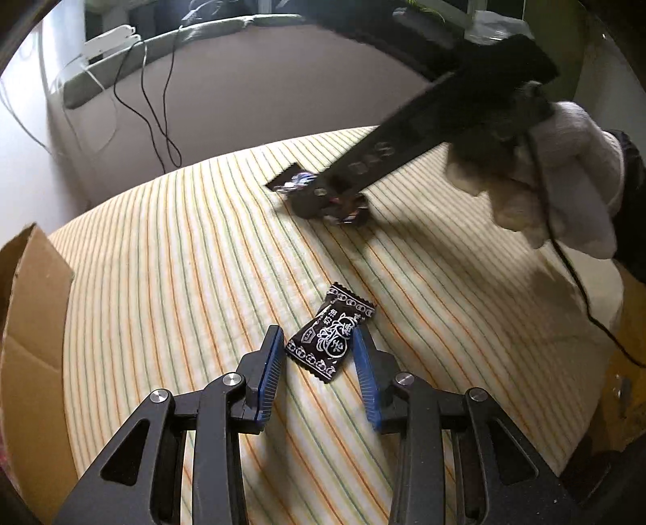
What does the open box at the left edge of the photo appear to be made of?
Brown cardboard
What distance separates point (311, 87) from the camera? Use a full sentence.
The estimated depth of point (311, 87) from the camera is 47.9 cm.
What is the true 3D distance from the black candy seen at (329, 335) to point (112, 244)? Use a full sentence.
The black candy seen at (329, 335) and point (112, 244) are 19.8 cm apart.
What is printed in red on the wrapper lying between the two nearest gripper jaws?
The printing is white, not red.
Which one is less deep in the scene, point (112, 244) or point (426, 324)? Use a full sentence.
Comparing how far point (112, 244) and point (426, 324) are from the camera, the nearer is point (426, 324).
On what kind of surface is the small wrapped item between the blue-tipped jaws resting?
It is resting on a light surface with thin, multicoloured stripes.
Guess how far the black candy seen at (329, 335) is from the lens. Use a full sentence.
The image puts the black candy seen at (329, 335) at a depth of 12.1 cm.
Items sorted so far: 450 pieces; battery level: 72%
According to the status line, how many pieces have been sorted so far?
A total of 450 pieces have been sorted so far.
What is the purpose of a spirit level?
A spirit level is used to check whether a surface is horizontal or vertical.
